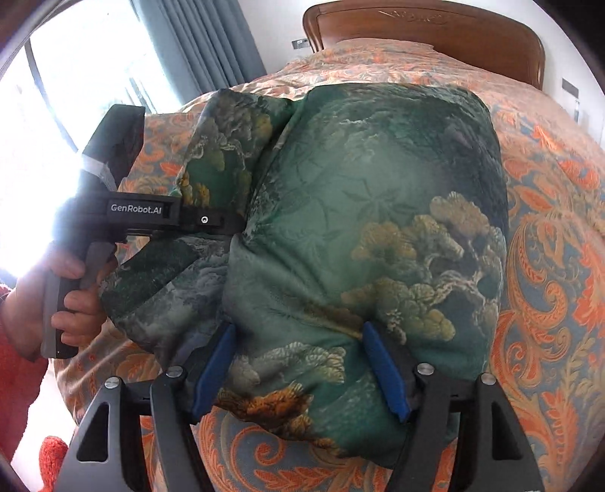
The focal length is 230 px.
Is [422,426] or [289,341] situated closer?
[422,426]

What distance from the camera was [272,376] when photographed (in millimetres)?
87

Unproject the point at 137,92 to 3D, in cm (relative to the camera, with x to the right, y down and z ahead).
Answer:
(-131.0, -135.9, 116.0)

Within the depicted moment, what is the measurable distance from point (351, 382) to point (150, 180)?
430 millimetres

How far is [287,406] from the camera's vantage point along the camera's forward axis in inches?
3.15

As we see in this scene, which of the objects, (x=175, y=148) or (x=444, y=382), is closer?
(x=444, y=382)

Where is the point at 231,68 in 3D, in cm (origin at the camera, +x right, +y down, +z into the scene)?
(-55.8, -162.0, 140.1)

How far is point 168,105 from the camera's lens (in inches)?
51.77

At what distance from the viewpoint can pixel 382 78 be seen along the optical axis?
517 mm

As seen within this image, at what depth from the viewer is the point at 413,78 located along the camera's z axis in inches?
19.69

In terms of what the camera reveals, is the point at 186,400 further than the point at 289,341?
No

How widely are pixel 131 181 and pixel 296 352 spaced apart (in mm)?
411

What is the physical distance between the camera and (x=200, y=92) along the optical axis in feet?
4.326

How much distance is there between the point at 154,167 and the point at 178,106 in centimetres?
151.2

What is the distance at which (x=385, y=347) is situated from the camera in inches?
3.06

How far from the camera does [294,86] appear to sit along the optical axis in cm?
63.6

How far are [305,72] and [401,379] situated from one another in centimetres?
117.2
